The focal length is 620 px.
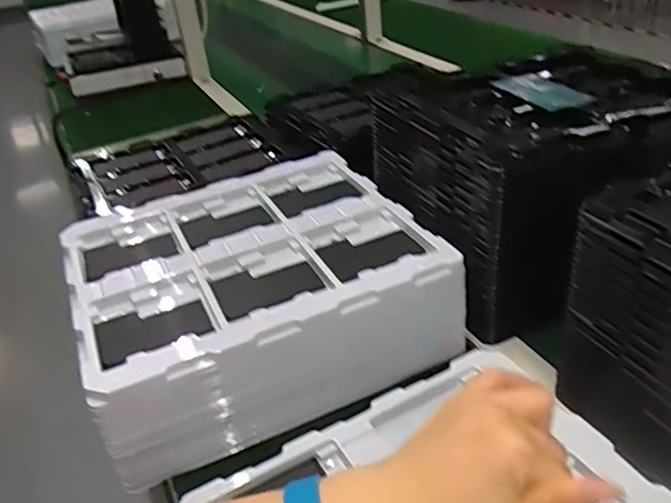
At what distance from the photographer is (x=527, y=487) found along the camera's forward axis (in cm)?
31.2

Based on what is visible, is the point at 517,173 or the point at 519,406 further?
the point at 517,173

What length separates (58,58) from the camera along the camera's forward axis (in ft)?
5.17

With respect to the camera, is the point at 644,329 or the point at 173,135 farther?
the point at 173,135

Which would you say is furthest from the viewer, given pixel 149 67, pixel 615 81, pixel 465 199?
pixel 149 67

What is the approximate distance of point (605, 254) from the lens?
42.3cm

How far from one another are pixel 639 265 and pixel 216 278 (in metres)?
0.35

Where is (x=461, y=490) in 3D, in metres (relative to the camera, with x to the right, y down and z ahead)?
(0.063, 0.120, 0.313)

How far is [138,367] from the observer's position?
46.8 cm

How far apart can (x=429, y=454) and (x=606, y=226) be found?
20.2 centimetres

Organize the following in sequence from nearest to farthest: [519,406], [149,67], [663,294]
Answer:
[519,406]
[663,294]
[149,67]

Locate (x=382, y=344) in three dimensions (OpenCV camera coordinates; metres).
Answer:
(0.040, 0.080, 0.533)

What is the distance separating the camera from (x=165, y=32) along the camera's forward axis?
140.5cm

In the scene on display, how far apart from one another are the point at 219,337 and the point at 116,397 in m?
0.09

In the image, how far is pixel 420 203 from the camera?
61.7cm

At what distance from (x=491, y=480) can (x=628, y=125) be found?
1.173 feet

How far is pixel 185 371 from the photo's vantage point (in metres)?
0.47

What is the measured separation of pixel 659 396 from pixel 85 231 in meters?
0.55

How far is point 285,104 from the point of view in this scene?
0.91 metres

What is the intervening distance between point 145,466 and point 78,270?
0.20 meters

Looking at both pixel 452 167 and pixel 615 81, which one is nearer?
pixel 452 167

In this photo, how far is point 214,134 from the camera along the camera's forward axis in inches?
35.29

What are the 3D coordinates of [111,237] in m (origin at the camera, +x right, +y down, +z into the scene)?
(-0.230, -0.015, 0.639)
